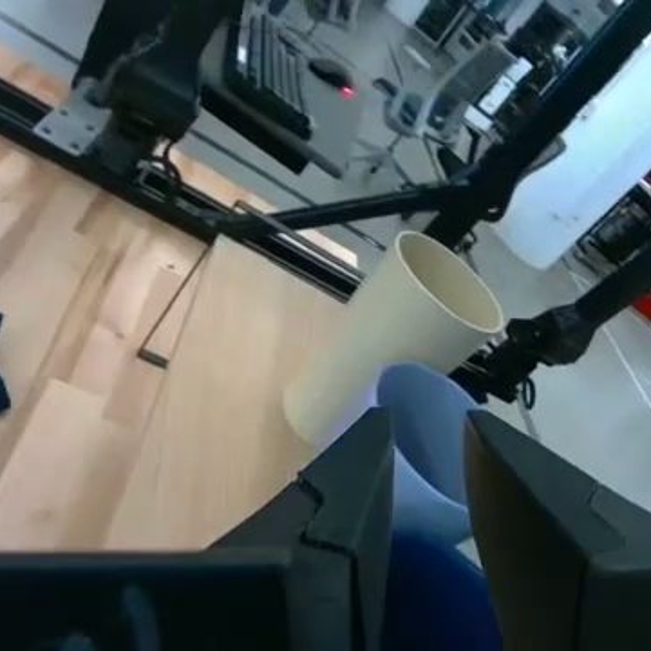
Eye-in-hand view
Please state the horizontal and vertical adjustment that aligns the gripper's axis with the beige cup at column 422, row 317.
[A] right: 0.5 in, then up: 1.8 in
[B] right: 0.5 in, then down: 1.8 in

B

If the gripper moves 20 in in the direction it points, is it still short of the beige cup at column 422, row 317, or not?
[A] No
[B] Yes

A

